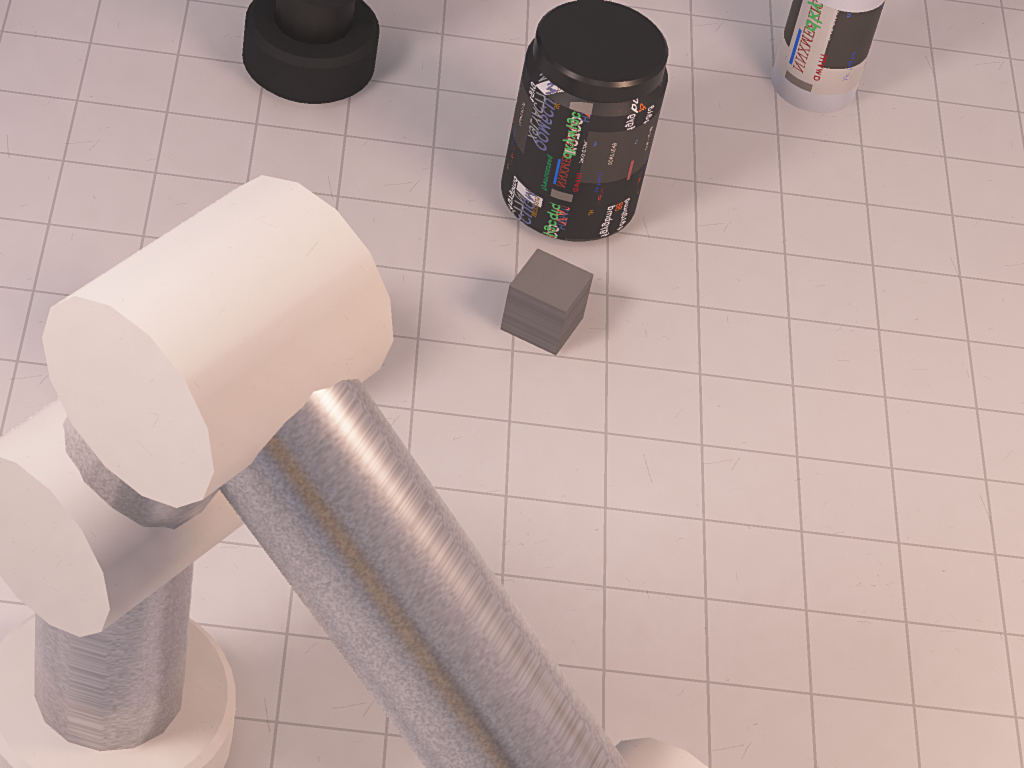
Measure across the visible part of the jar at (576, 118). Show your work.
Real size ≈ 7.8 cm
Edge pixels: (516, 103), (653, 137)
Apparent size = √((653 − 516)² + (137 − 103)²) = 141 px
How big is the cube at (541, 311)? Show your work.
Real size ≈ 4.8 cm
Edge pixels: (527, 341), (565, 261)
Apparent size = √((565 − 527)² + (341 − 261)²) = 89 px
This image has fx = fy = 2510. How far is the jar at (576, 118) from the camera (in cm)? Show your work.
Distance = focal length × real size / apparent size = 2510 × 7.8 / 141 = 138.9 cm
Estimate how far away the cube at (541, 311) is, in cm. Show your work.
Distance = focal length × real size / apparent size = 2510 × 4.8 / 89 = 135.4 cm
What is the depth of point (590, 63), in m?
1.36
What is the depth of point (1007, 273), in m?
1.48
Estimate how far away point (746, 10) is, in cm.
160.8
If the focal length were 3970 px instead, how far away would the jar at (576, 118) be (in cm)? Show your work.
Distance = focal length × real size / apparent size = 3970 × 7.8 / 141 = 219.6 cm
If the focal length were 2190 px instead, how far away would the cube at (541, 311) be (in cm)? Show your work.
Distance = focal length × real size / apparent size = 2190 × 4.8 / 89 = 118.1 cm
